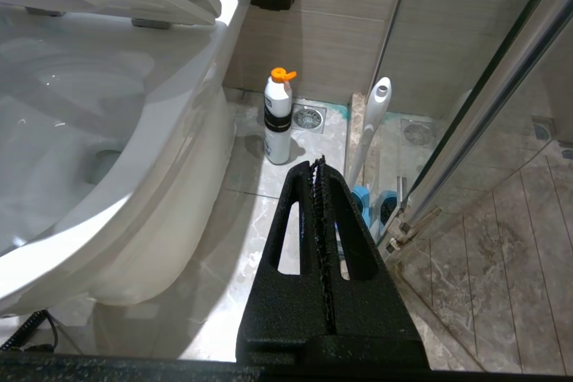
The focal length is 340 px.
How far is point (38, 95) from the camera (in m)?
0.566
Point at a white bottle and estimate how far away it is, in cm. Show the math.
Pixel: (278, 89)
Opposite edges: (264, 114), (291, 117)
Size in the image = sqrt((291 - 264)^2 + (117 - 114)^2) = 27 px
Actual size ≈ 6.0 cm
Depth = focal length * actual size / size in the image = 340 * 6.0 / 27 = 75.6 cm
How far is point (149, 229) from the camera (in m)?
0.585
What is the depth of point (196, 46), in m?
0.520
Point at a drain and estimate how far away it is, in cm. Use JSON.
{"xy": [307, 117], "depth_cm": 101.3}
